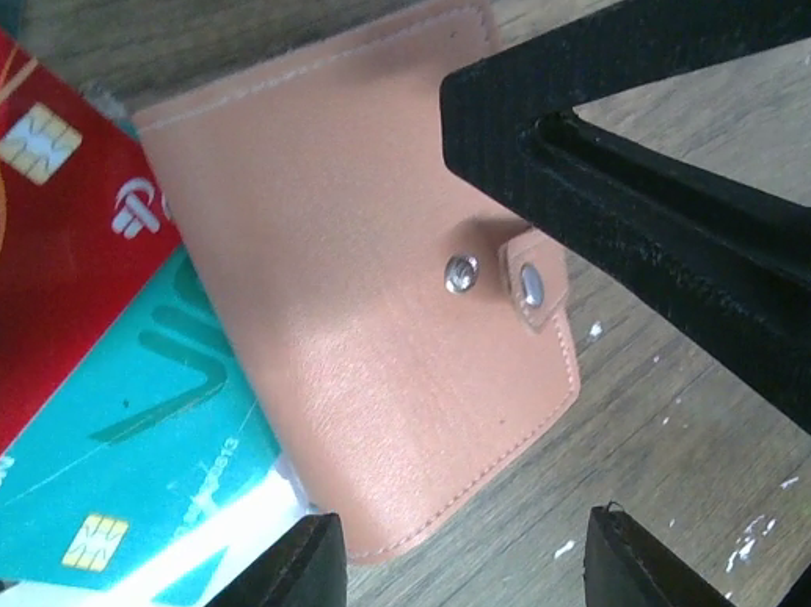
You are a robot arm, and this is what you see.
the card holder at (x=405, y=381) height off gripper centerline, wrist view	0.005 m up
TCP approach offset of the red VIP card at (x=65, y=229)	0.034 m
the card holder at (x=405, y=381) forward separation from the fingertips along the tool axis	0.043 m
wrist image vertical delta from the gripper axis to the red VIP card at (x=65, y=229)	0.041 m up
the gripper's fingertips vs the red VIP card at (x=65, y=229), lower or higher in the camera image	lower
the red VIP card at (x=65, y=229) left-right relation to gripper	left
